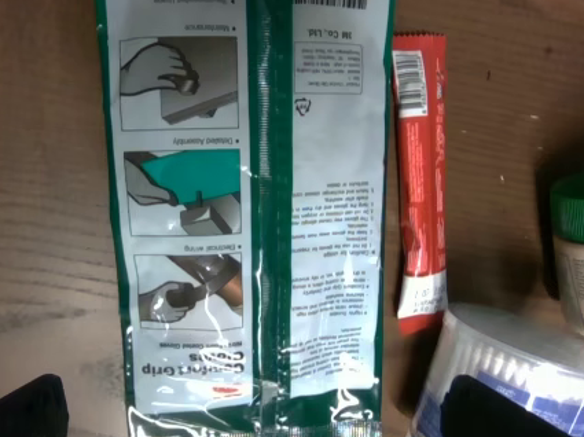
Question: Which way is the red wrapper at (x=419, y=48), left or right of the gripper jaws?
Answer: right

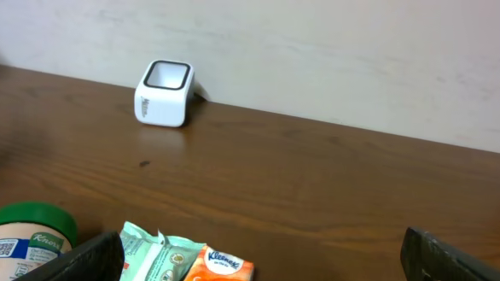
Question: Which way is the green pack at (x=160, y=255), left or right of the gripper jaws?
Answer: left

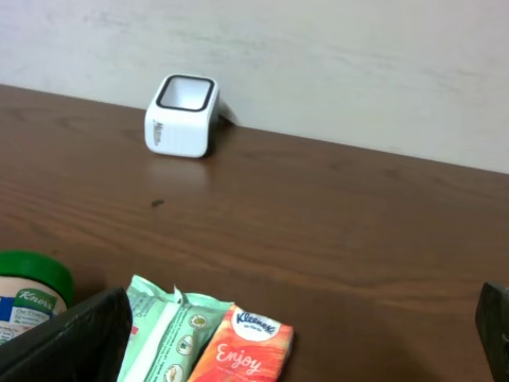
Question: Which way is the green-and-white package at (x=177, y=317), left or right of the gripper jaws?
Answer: left

